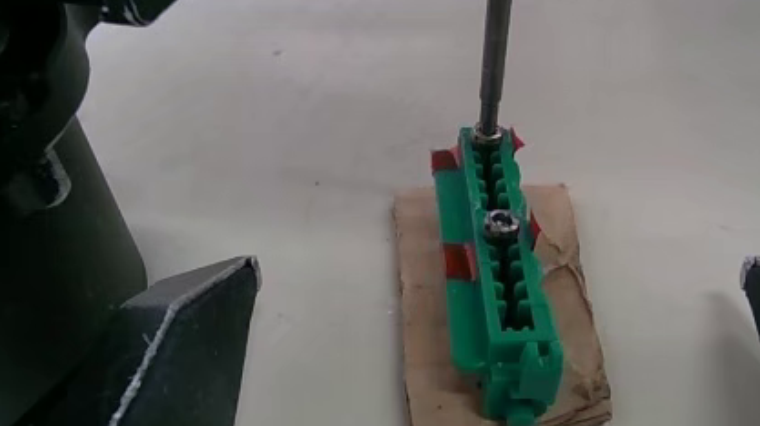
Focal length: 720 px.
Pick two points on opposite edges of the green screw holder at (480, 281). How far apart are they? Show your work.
Real size ≈ 1.3 cm
Opposite edges: (447, 288), (542, 269)
Size in pixels = √((542 − 447)² + (288 − 269)²) = 97 px
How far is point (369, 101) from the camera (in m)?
0.143
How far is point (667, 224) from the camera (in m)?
0.118
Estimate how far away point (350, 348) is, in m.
0.101
